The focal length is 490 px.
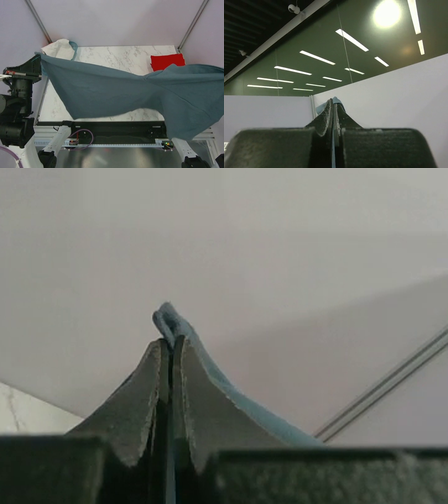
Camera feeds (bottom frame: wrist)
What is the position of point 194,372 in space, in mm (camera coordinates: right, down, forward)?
(-7, 8, 113)

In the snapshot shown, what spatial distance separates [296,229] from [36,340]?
0.51m

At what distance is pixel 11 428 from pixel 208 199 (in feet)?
1.75

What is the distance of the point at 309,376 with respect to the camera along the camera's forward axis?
3.608 feet

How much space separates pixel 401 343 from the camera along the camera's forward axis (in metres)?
1.11

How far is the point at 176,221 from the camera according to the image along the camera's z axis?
2.593ft

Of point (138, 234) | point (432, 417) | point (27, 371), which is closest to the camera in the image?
point (138, 234)

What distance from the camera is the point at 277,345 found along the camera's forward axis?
102.0 centimetres

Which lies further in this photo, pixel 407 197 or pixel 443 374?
pixel 443 374

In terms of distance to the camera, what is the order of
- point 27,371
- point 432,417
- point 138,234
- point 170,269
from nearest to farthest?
point 138,234, point 170,269, point 27,371, point 432,417

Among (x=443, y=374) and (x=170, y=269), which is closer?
(x=170, y=269)

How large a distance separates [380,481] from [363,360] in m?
1.11

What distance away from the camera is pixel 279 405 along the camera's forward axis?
3.733 ft

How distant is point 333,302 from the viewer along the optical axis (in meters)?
0.98

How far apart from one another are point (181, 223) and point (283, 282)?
0.24 meters

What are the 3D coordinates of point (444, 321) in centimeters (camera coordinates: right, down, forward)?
(47.6, -3.4, 109.7)

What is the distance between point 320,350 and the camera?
1056mm

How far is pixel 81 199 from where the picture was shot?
2.380ft

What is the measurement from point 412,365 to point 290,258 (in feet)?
1.44

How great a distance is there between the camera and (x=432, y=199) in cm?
88.8

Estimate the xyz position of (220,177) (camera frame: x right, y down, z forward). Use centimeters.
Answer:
(-0.5, -25.5, 76.1)

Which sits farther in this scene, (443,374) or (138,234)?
(443,374)

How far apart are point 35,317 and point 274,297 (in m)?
0.45
